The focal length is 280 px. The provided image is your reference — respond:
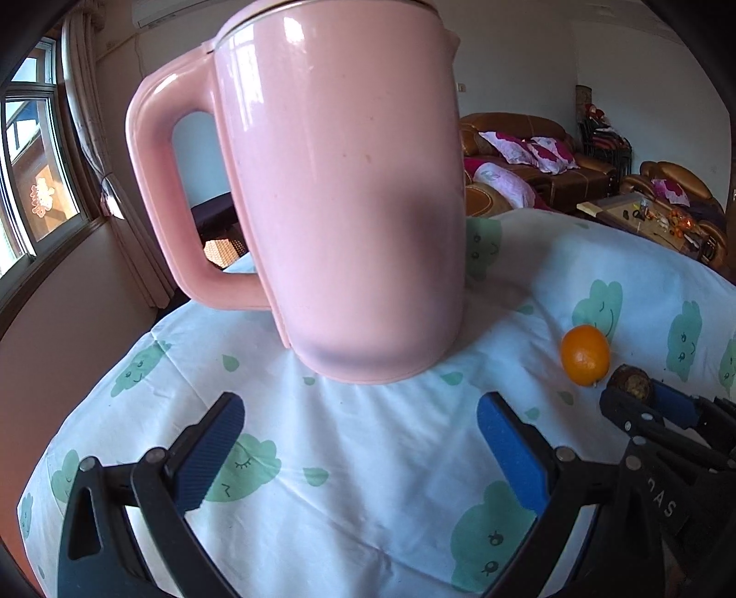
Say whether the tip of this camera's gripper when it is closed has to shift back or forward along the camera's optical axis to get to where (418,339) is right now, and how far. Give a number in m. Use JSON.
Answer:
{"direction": "forward", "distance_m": 0.030}

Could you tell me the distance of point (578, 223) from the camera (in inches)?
6.95

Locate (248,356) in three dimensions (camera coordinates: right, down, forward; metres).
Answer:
(-0.080, 0.030, 0.191)

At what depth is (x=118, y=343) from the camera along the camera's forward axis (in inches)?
46.62

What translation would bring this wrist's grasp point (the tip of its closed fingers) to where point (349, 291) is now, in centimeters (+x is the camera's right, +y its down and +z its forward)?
(-0.5, -4.6, 0.7)

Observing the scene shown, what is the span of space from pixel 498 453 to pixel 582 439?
81 millimetres

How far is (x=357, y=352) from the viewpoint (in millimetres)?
161

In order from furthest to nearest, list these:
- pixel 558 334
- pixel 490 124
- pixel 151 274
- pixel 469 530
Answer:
pixel 490 124 → pixel 151 274 → pixel 558 334 → pixel 469 530

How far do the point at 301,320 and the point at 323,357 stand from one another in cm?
2.8

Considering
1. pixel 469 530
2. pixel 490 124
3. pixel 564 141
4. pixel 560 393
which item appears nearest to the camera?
pixel 469 530

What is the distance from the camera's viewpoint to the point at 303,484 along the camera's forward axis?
0.13 metres

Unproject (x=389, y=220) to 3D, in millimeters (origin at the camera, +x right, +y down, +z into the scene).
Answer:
(13, -41, 116)

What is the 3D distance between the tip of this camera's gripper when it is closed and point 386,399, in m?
0.04

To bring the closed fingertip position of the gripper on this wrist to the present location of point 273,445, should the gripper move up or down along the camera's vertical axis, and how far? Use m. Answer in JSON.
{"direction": "down", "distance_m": 0.042}

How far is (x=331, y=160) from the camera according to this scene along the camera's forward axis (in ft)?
0.31

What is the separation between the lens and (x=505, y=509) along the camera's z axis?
0.315 feet

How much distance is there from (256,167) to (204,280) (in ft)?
0.28

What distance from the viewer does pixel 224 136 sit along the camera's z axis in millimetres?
104

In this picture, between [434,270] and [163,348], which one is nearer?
[434,270]

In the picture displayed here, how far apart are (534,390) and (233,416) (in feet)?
0.52

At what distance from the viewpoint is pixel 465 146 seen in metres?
1.82

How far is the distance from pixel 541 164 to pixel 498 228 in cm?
230.8

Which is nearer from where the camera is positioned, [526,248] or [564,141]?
[526,248]

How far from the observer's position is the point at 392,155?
0.10 meters

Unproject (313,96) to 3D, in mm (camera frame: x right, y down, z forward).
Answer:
(-16, -77, 77)

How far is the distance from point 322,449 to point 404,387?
6.2 centimetres

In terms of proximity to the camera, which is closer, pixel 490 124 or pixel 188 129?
pixel 188 129
